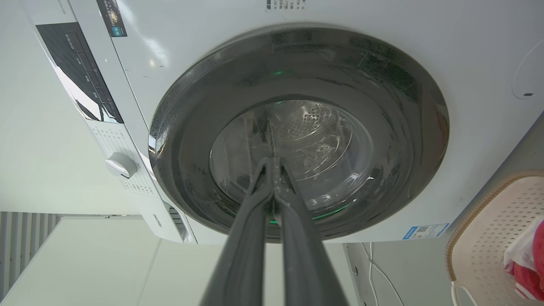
[request] What's the depth of the basket in this frame? Reply in plain English.
[reply] The picture puts the basket at a depth of 15.2 in.
